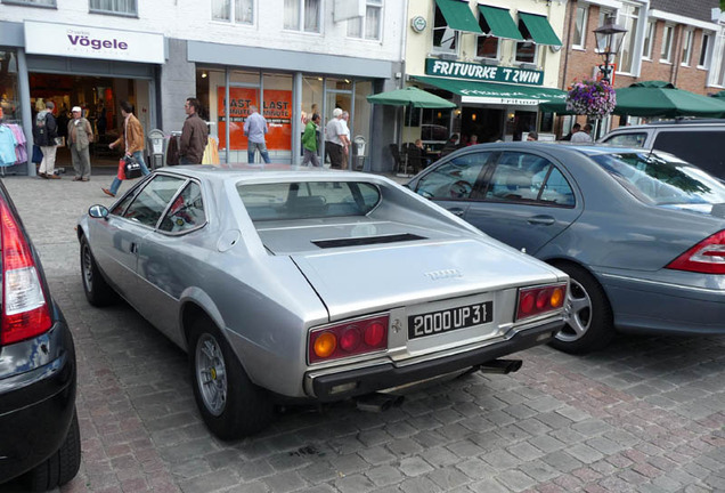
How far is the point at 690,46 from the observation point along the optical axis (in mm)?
29625

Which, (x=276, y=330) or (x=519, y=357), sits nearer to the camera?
(x=276, y=330)

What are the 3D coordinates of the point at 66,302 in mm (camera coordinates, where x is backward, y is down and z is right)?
(-5469, 520, -2725)

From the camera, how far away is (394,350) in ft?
9.27

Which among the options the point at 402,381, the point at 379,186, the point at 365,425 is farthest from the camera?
the point at 379,186

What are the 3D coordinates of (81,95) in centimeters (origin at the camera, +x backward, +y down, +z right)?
(-1955, -497, -925)

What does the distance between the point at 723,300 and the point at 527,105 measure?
19.1 m

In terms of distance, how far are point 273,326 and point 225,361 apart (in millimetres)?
507

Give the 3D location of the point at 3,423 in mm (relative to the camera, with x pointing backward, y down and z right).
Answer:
(-2172, 648, -1311)

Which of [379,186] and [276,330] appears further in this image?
[379,186]

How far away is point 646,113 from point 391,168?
8544mm

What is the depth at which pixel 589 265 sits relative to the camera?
14.4 feet

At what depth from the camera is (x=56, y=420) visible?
7.64 ft

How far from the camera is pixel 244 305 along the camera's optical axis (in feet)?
9.31

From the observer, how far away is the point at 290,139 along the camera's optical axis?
19.3 meters

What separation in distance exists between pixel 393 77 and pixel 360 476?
18.3 m

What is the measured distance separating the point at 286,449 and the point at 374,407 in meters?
0.63

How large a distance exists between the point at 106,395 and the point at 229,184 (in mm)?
1536

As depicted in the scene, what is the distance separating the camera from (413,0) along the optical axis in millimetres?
19781

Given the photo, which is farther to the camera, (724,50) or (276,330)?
(724,50)

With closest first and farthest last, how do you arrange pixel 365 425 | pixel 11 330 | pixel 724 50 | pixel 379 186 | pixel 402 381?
1. pixel 11 330
2. pixel 402 381
3. pixel 365 425
4. pixel 379 186
5. pixel 724 50

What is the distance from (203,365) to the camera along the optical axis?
336 cm

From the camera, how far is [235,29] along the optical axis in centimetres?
1702
